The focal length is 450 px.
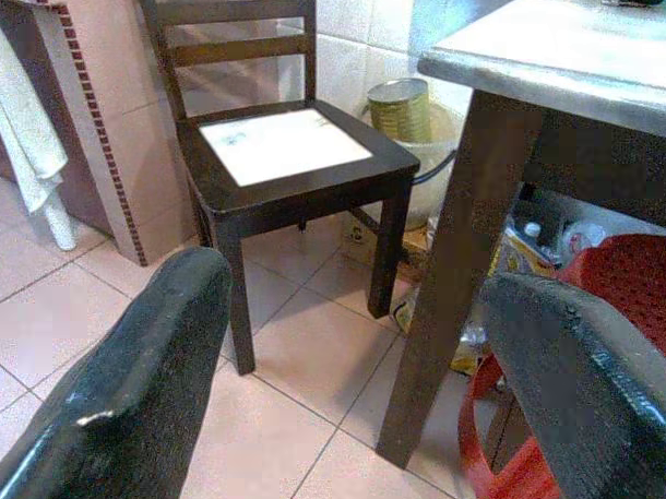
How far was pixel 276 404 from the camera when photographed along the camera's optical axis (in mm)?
896

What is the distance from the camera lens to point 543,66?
316mm

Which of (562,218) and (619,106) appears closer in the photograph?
(619,106)

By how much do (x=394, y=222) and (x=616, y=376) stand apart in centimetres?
83.9

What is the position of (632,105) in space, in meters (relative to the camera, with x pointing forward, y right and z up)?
(0.278, 0.190, 0.091)

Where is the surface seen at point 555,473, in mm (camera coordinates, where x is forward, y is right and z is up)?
(79, 40, -40)

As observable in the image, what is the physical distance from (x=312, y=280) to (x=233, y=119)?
449 mm

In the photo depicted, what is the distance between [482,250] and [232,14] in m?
0.740

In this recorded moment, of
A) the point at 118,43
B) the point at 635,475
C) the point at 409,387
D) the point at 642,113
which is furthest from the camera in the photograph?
the point at 118,43

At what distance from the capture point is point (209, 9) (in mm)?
870

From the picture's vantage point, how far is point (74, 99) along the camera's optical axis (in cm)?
89.6

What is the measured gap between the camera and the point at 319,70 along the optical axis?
123.3 cm

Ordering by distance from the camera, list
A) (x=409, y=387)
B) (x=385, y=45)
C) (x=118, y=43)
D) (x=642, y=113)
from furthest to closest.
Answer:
(x=385, y=45), (x=118, y=43), (x=409, y=387), (x=642, y=113)

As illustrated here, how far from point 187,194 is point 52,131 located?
32.6 centimetres

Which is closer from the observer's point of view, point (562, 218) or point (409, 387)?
point (409, 387)

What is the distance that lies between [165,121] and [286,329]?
55.6 cm

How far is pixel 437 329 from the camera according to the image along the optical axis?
1.788 ft

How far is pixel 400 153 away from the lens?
844 millimetres

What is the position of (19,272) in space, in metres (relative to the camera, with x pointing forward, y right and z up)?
(1.129, -0.798, -0.058)

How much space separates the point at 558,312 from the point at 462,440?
790mm

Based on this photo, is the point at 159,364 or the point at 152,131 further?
the point at 152,131

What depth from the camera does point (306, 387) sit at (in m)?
0.927

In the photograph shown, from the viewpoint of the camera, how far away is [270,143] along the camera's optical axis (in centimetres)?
85.3
